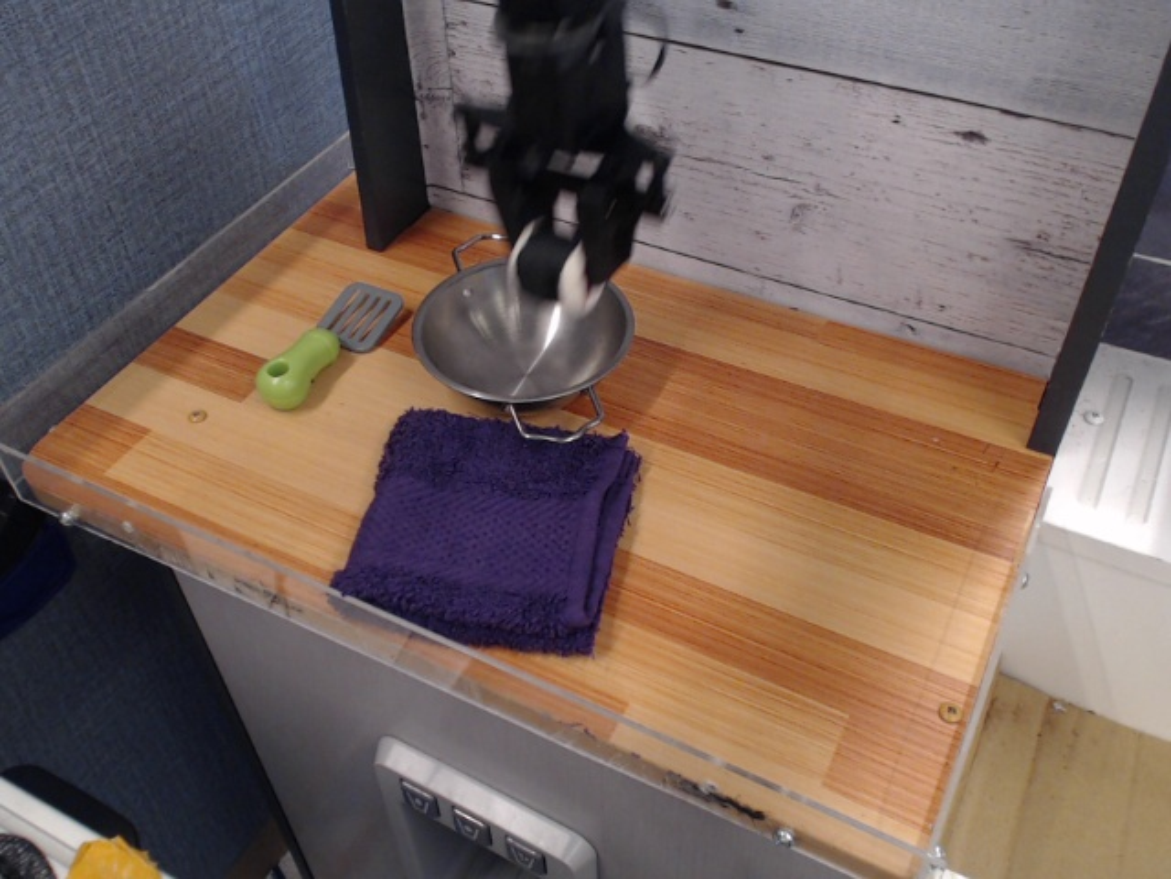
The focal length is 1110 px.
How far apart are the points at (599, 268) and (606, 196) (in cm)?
3.6
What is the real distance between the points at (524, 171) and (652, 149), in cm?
6.2
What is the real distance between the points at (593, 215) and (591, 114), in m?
0.04
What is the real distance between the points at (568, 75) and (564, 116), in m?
0.02
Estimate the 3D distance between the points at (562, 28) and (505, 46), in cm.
2.2
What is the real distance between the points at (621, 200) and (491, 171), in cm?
5.9
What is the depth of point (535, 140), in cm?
44.2
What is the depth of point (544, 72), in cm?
41.7
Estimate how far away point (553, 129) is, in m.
0.43
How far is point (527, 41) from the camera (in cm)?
40.6
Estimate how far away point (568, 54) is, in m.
0.41
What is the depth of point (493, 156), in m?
0.47
